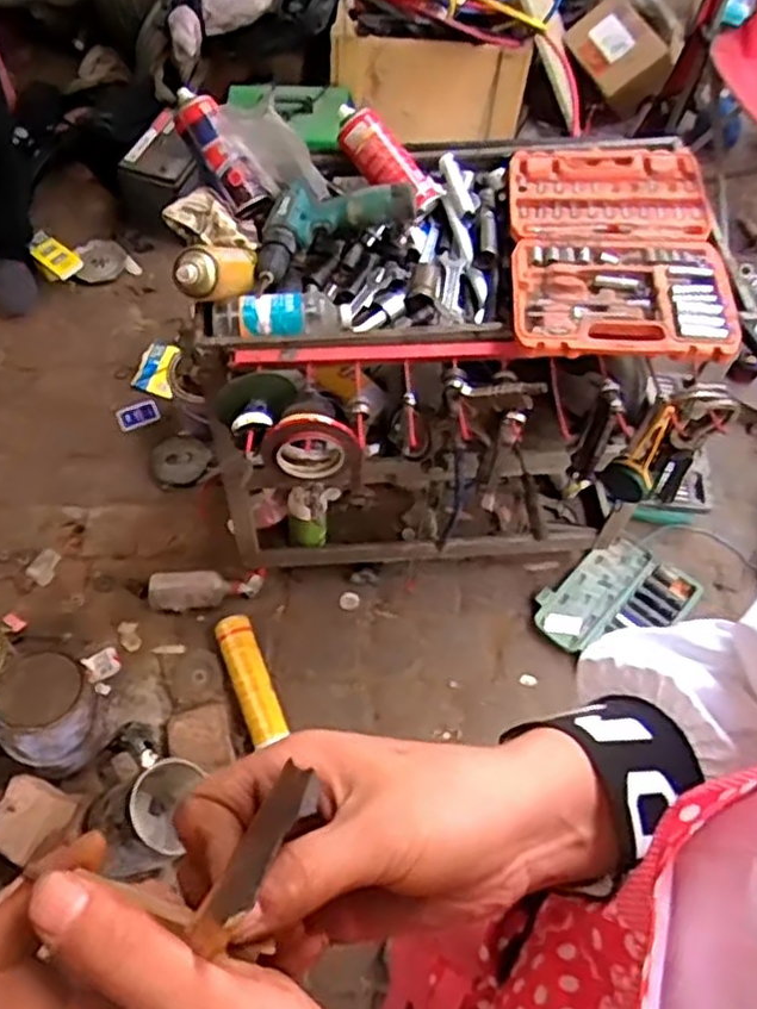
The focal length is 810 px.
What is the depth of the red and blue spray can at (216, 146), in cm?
107.5
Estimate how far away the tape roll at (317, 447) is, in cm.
98.2
